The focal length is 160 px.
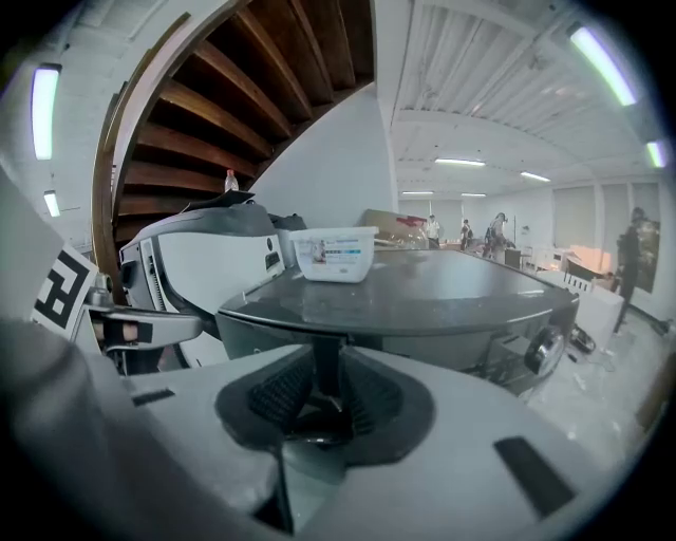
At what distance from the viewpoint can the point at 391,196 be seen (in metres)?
1.384

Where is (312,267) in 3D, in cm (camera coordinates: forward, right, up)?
(30.1, -3.5, 0.4)

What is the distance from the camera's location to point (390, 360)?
7.5 cm

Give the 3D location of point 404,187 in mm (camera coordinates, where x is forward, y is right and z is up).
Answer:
(3758, 1958, 2206)

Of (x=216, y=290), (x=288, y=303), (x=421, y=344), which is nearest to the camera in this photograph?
(x=421, y=344)

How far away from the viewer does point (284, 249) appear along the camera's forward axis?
40.52 inches

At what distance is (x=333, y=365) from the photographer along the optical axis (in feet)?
0.507

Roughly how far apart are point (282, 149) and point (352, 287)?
1653 millimetres

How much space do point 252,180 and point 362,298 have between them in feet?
5.774

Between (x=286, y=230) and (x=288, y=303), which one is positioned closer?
(x=288, y=303)

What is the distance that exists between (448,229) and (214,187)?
5.253 m

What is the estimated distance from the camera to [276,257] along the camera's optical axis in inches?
26.13

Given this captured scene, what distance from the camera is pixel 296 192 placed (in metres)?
1.441

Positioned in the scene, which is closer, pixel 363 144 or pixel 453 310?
pixel 453 310

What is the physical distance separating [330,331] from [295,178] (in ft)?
5.259

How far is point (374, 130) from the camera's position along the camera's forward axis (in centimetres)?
121.1

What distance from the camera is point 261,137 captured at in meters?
1.108

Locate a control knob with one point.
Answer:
(545, 350)
